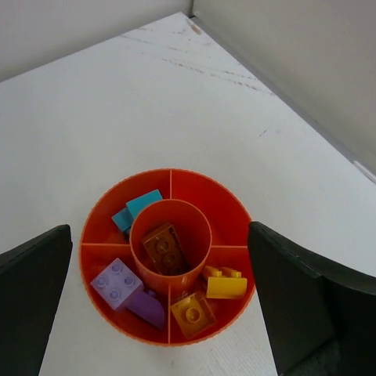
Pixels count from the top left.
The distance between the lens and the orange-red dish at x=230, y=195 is 10.8 inches.
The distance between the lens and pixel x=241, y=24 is 20.0 inches.
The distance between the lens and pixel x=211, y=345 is 11.9 inches.
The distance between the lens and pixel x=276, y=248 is 4.3 inches.
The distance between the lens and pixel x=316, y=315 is 3.2 inches.
